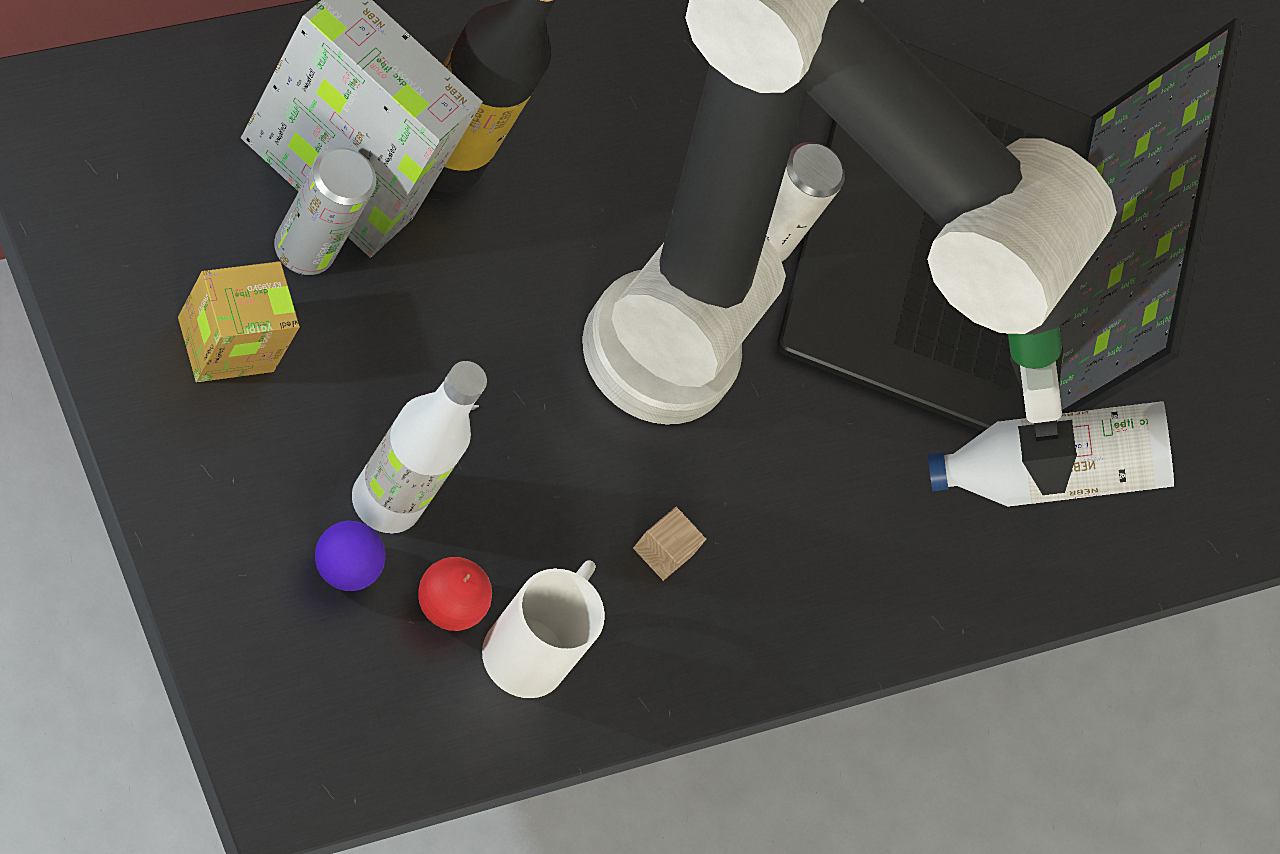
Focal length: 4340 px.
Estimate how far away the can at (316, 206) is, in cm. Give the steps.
Actual span ≈ 5.1 cm
Edges: (297, 195), (352, 226)
Span in pixels = √((352 − 297)² + (226 − 195)²) = 63 px
Depth = focal length × actual span / span in pixels = 4340 × 5.1 / 63 = 351.3 cm
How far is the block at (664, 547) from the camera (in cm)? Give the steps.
Actual span ≈ 5.0 cm
Edges: (647, 563), (691, 523)
Span in pixels = √((691 − 647)² + (563 − 523)²) = 59 px
Depth = focal length × actual span / span in pixels = 4340 × 5.0 / 59 = 367.8 cm
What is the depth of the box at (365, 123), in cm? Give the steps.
Actual span ≈ 16.5 cm
Edges: (286, 50), (432, 185)
Span in pixels = √((432 − 286)² + (185 − 50)²) = 199 px
Depth = focal length × actual span / span in pixels = 4340 × 16.5 / 199 = 359.8 cm
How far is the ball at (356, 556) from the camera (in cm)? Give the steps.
Actual span ≈ 5.6 cm
Edges: (315, 556), (385, 556)
Span in pixels = 385 − 315 = 70 px
Depth = focal length × actual span / span in pixels = 4340 × 5.6 / 70 = 347.2 cm
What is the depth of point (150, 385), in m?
3.531
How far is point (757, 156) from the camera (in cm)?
338.1
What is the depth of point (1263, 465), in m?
3.858
